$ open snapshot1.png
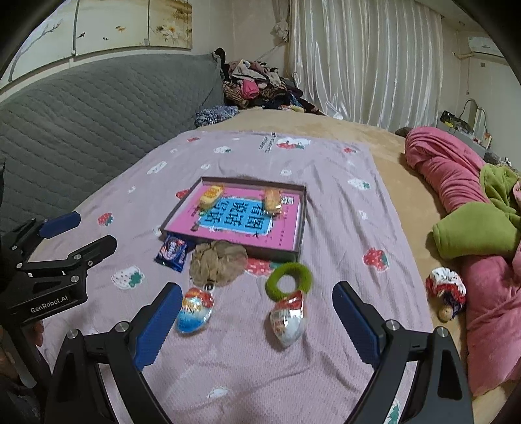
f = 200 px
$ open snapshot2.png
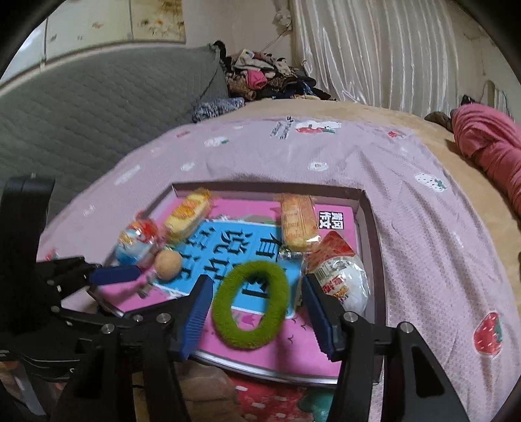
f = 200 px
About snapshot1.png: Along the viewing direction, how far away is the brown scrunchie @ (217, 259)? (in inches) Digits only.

12.7

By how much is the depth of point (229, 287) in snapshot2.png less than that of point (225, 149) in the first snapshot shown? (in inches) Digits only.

23.3

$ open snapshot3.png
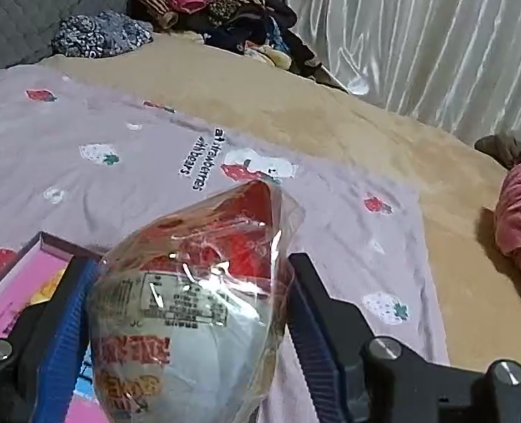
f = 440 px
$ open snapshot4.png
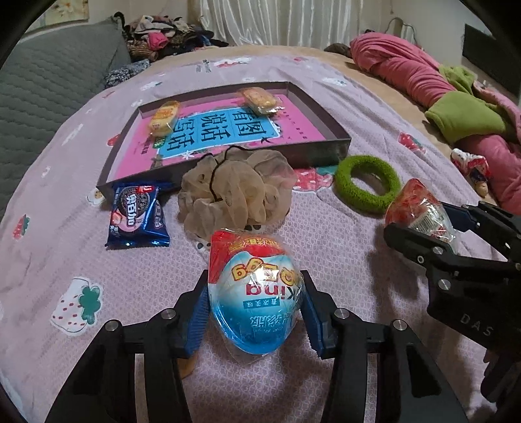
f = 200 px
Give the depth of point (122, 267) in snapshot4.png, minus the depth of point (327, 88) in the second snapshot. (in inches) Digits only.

-62.3

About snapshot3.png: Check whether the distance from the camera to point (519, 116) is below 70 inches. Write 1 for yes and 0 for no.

0

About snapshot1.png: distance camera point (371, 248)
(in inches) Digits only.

14.8

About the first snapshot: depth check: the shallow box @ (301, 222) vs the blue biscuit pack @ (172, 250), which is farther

shallow box

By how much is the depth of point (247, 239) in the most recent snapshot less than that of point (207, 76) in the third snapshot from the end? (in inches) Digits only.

37.8

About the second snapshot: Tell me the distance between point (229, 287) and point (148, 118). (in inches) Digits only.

36.6

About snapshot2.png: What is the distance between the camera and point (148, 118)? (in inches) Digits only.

28.7

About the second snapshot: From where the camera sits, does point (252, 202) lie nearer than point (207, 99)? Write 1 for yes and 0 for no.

1

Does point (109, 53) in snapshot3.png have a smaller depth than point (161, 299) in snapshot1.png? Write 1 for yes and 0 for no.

0

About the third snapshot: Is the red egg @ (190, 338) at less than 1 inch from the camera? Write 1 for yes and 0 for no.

0

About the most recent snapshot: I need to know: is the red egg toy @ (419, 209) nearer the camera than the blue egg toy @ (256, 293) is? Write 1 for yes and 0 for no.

0

